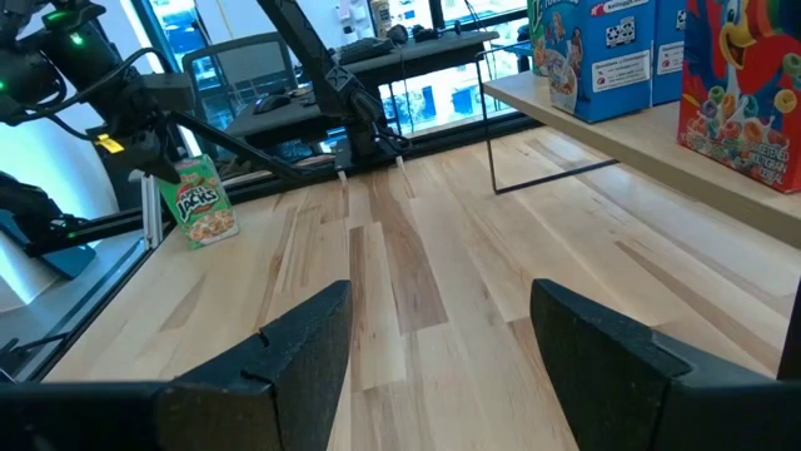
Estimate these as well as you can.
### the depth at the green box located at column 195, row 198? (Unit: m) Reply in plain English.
The camera sees the green box located at column 195, row 198 at a depth of 0.580 metres.

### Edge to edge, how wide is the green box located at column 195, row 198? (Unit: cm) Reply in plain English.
The green box located at column 195, row 198 is approximately 7.8 centimetres in width.

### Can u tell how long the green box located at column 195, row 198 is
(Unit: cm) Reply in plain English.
Tip to tip, the green box located at column 195, row 198 measures about 12.5 centimetres.

